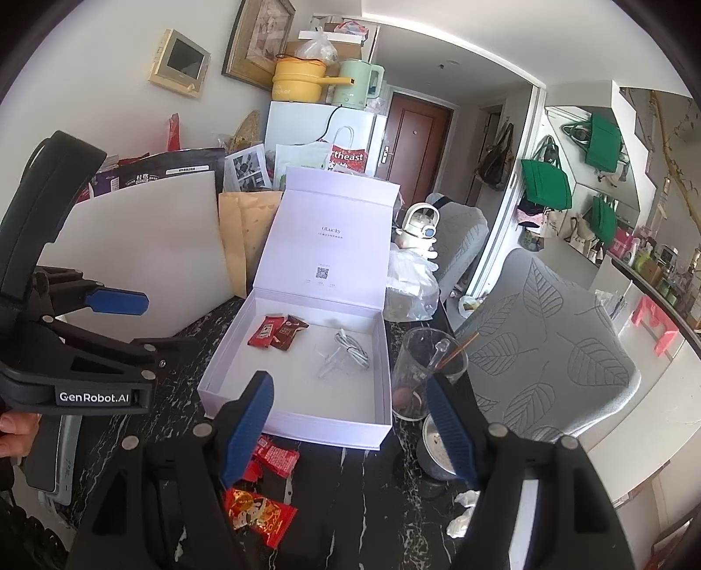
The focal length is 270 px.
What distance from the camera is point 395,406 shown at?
0.332m

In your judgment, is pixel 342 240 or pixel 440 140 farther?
pixel 440 140

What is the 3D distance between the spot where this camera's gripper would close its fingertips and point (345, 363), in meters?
0.289

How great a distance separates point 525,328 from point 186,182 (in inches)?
27.06

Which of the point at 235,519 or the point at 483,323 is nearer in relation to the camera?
the point at 235,519

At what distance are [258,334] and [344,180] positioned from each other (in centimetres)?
32.8

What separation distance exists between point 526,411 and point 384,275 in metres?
0.373

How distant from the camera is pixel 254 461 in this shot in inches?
9.92

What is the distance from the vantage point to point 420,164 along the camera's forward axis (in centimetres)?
360.3

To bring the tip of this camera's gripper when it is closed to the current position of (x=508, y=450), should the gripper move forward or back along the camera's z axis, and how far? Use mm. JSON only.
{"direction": "back", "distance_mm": 68}

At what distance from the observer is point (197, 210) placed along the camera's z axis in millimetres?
378

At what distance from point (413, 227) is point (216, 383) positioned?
0.550 metres

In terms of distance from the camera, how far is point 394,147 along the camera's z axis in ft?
11.465

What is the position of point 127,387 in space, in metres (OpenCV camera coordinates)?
(-0.093, 0.035, 0.080)

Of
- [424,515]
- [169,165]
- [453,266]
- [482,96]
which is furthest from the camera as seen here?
[482,96]

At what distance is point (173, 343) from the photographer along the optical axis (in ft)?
0.442

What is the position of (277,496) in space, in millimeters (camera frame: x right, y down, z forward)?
(-77, 207, 229)

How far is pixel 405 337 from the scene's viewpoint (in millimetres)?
321

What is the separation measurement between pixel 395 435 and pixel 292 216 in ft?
1.356

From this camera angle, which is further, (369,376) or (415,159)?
(415,159)

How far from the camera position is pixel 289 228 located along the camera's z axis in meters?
0.479

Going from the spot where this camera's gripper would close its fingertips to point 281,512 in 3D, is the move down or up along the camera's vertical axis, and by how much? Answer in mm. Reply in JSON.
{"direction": "down", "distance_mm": 174}

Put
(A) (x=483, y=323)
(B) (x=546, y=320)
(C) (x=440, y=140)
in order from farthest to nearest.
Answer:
(C) (x=440, y=140) → (A) (x=483, y=323) → (B) (x=546, y=320)

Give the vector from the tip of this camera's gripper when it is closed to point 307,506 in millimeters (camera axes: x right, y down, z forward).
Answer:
(-45, 180, 97)

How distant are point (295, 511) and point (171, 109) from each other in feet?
2.844

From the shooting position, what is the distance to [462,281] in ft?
7.465

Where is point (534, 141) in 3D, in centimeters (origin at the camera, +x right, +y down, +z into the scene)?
(138.5, -120.7, 138.0)
